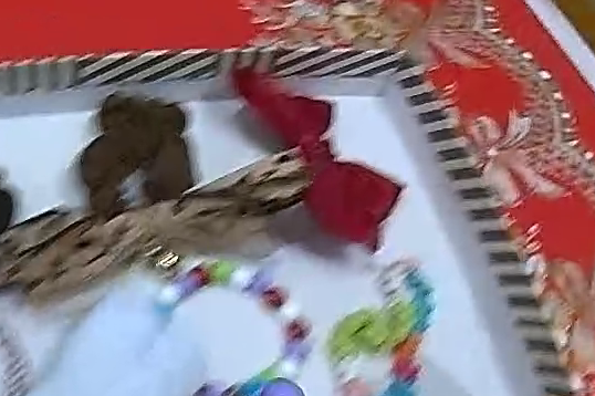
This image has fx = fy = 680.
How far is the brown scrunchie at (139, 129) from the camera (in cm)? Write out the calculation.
True span ≈ 5.0 cm
Opposite edges: (77, 159), (187, 144)
Span in the image = √((187 − 77)² + (159 − 144)²) = 111 px
Distance = focal length × true span ÷ span in the image = 680 × 5.0 ÷ 111 = 30.6 cm
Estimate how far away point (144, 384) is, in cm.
23.8
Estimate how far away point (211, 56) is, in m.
0.329
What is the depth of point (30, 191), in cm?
30.2
